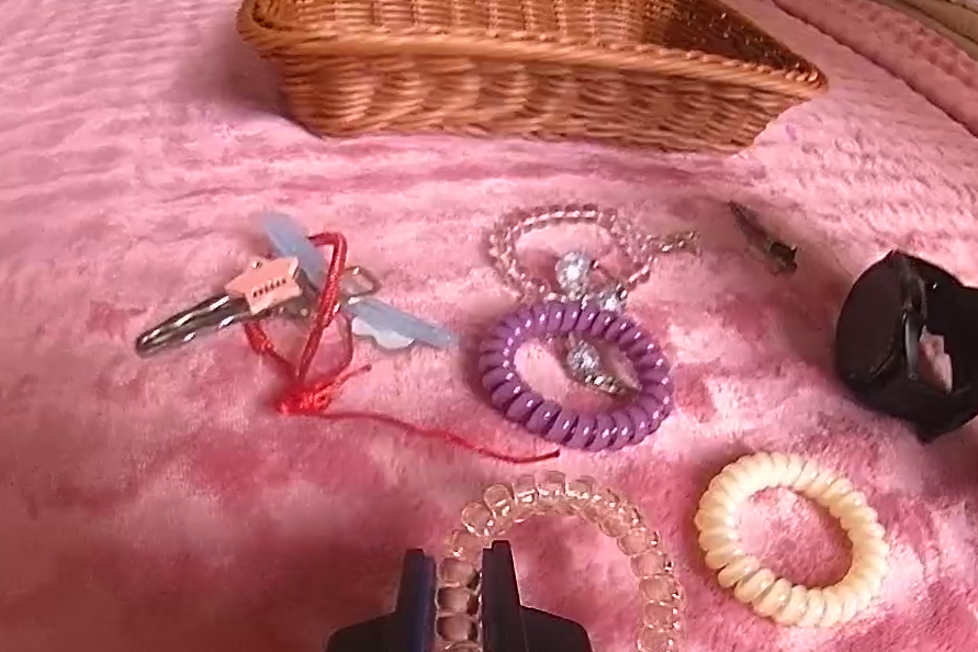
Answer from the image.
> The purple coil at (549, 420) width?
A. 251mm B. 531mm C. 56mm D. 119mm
C
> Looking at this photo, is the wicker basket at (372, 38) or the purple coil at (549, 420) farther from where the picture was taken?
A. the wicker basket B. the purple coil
A
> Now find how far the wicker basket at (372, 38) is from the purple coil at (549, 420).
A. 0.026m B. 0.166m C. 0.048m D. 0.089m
B
